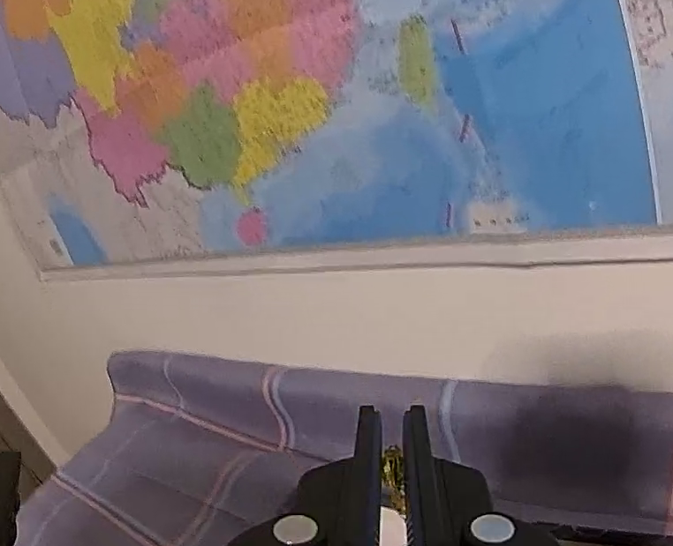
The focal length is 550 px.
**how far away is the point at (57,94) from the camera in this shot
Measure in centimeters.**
47.0 cm, roughly.

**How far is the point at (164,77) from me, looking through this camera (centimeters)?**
37.3 cm from the camera.

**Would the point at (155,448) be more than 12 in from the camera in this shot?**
Yes

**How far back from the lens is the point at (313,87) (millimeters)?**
308 mm, roughly.

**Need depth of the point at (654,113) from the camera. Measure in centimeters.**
Looks like 21.3 cm.

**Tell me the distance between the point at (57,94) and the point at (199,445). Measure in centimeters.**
Around 37.0 cm, point to point.

